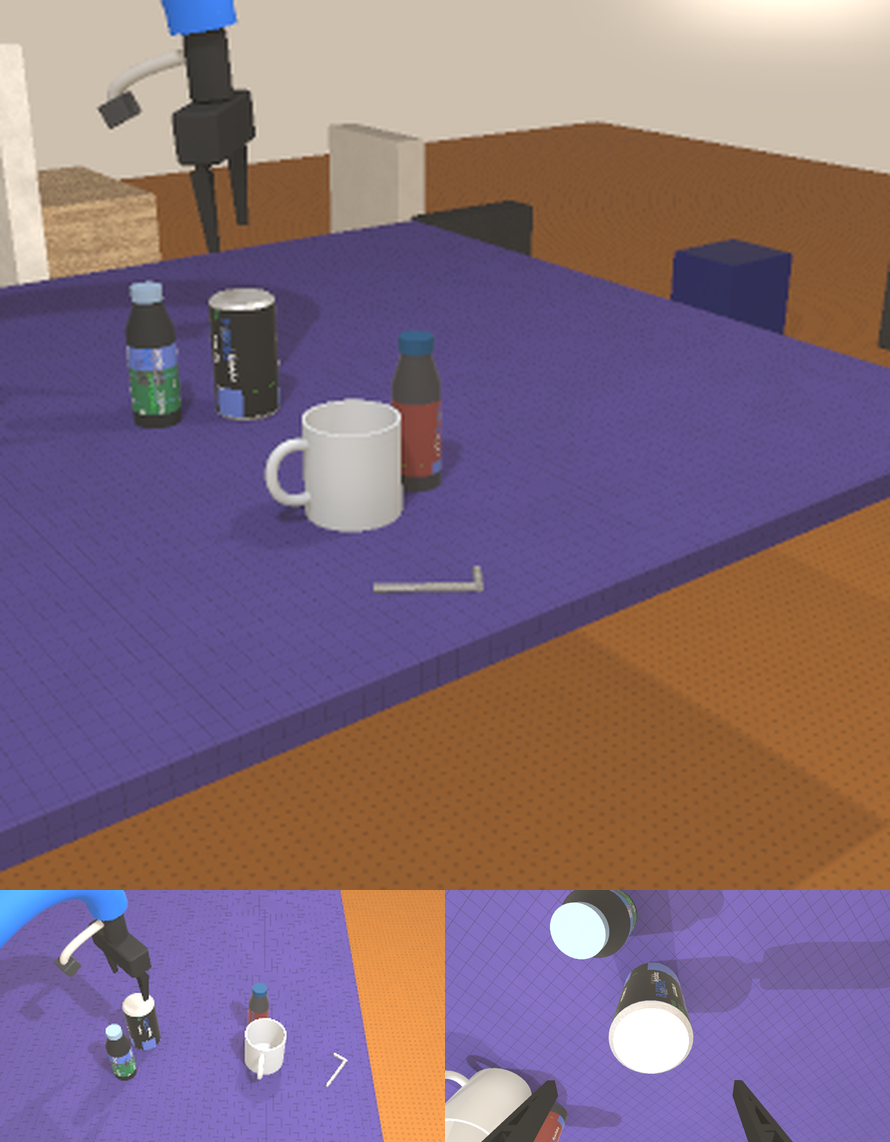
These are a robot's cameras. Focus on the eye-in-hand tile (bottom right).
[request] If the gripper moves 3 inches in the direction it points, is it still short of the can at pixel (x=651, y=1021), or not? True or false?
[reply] False.
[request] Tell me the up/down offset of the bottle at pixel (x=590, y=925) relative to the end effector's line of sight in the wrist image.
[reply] 3.2 inches up.
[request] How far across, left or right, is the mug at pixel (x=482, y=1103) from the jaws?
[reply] 7.9 inches to the left.
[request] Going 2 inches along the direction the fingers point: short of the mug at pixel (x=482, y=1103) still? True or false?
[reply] True.
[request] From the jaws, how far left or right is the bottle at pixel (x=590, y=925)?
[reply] 1.2 inches to the left.
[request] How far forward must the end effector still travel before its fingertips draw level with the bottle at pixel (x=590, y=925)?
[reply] 1.4 inches.
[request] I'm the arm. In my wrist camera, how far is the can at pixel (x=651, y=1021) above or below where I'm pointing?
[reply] 0.5 inches up.
